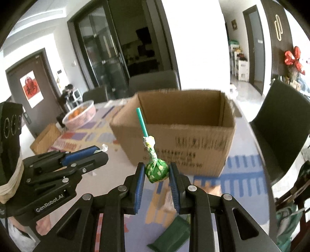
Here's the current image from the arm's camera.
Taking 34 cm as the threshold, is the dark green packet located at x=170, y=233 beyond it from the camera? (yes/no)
No
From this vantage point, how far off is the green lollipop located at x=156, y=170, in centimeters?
Approximately 10.0 cm
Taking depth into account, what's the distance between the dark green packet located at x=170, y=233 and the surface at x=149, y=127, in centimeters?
Approximately 20.0 cm
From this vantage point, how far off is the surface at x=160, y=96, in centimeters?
Approximately 30.4 cm
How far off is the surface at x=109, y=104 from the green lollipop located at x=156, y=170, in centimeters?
Approximately 78.1 cm
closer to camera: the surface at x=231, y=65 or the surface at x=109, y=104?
The surface at x=109, y=104
